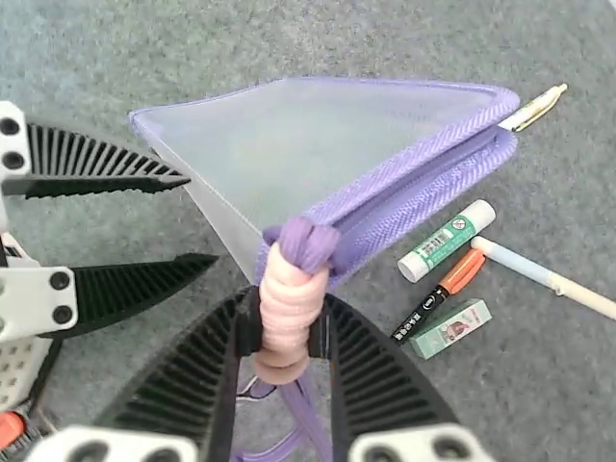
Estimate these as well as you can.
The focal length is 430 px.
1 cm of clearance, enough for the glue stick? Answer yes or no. no
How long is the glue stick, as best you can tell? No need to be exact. about 9 cm
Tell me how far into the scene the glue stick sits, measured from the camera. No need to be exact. about 32 cm
